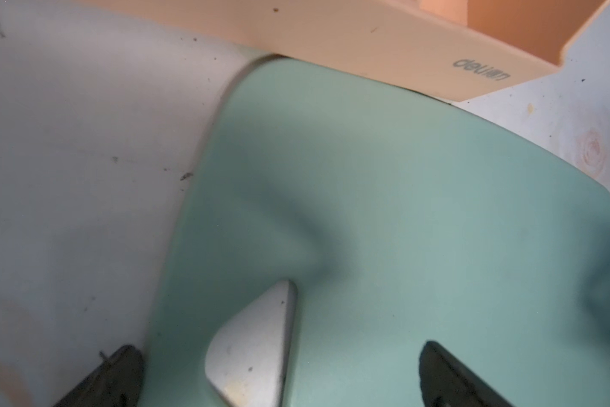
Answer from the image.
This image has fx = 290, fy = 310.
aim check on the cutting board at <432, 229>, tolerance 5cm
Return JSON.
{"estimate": false}
